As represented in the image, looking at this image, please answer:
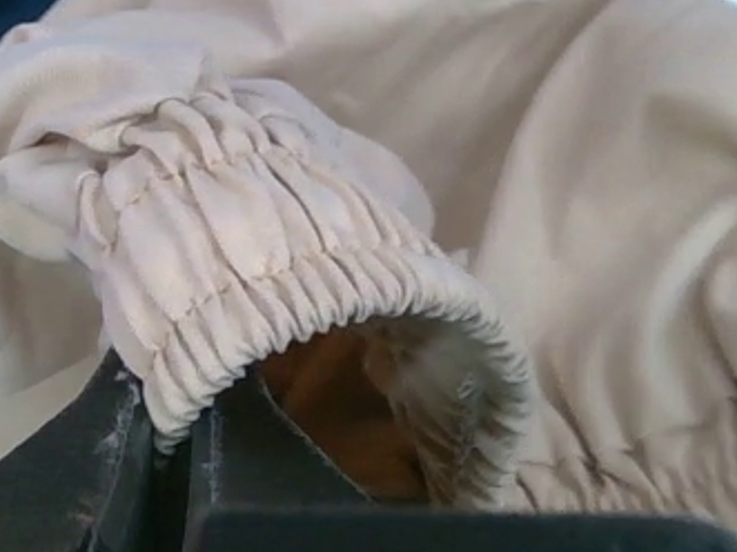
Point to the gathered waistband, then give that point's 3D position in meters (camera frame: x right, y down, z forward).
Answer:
(261, 241), at (-0.013, -0.004, 0.114)

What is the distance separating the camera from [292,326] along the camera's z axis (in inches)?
4.27

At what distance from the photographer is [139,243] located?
4.49 inches

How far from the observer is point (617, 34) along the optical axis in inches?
9.19

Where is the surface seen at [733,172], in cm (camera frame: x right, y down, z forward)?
(7.5, -2.2, 21.1)

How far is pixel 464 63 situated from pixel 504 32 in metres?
0.013

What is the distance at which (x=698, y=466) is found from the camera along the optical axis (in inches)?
7.57

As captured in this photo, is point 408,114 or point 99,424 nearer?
point 99,424

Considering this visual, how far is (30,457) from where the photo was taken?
0.087 metres

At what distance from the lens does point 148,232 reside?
11.5cm

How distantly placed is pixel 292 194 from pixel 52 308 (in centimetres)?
5.5

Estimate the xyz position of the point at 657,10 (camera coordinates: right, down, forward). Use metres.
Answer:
(0.066, -0.062, 0.232)

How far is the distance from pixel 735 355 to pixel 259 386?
0.385 ft

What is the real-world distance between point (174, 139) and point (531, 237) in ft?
0.399

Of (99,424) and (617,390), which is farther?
(617,390)

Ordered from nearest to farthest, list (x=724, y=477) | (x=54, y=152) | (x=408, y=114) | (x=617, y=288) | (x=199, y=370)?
(x=199, y=370), (x=54, y=152), (x=724, y=477), (x=617, y=288), (x=408, y=114)

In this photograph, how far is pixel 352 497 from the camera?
0.081 metres

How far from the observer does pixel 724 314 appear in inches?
7.89
